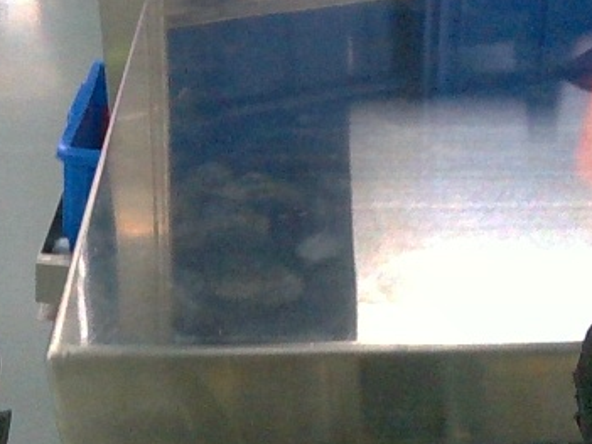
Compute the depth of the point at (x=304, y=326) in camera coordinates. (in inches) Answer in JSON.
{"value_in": 7.8}

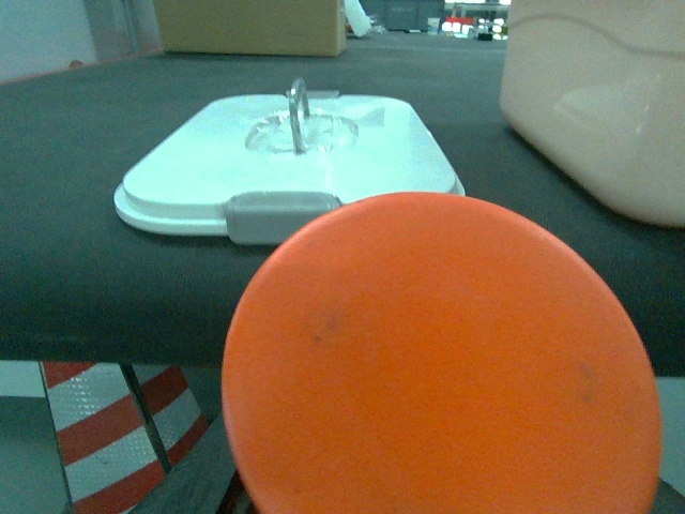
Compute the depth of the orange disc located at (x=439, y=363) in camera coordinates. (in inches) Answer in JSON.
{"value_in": 2.5}

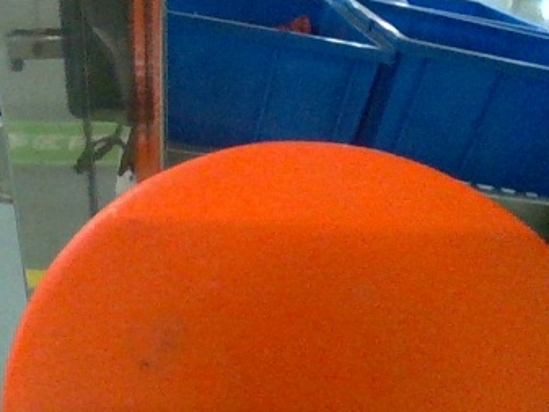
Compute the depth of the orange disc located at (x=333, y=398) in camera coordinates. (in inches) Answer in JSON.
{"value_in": 2.7}

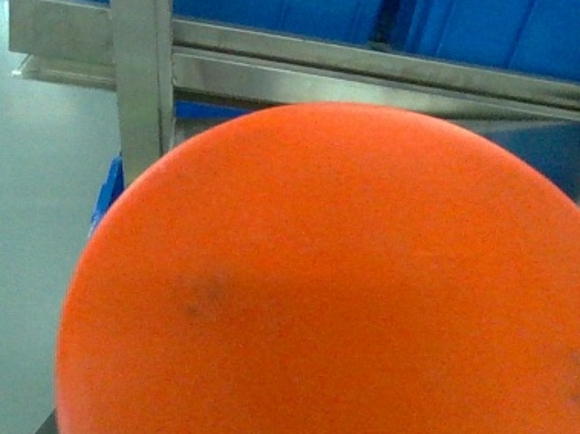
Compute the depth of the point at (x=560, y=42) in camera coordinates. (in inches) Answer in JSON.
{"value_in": 32.4}

